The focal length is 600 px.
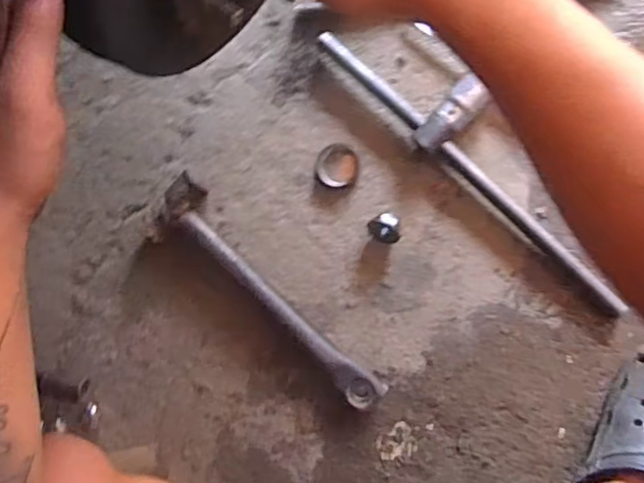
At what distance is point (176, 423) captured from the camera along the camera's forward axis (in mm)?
726

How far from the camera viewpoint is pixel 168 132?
0.746 metres

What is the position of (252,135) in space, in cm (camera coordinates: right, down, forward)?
(-8.4, -12.9, 73.5)

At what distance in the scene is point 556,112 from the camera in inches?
11.43

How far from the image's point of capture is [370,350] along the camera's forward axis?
0.704 m

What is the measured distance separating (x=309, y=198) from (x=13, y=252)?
45.4 centimetres

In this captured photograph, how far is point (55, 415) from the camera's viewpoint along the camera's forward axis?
29.14 inches

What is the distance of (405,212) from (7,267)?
0.479 meters

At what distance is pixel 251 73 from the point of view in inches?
28.95

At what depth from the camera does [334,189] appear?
71.9 centimetres

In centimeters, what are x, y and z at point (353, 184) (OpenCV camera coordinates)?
(3.7, -6.7, 71.4)

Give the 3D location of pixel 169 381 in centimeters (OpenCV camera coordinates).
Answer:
(-18.4, 16.8, 72.8)

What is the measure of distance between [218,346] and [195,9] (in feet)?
1.462

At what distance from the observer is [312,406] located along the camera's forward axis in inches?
28.03

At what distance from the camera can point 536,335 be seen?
0.689 m

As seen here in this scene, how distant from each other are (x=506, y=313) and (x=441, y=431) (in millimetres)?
154

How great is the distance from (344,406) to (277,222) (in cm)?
23.0

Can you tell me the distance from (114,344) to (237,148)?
0.921 ft
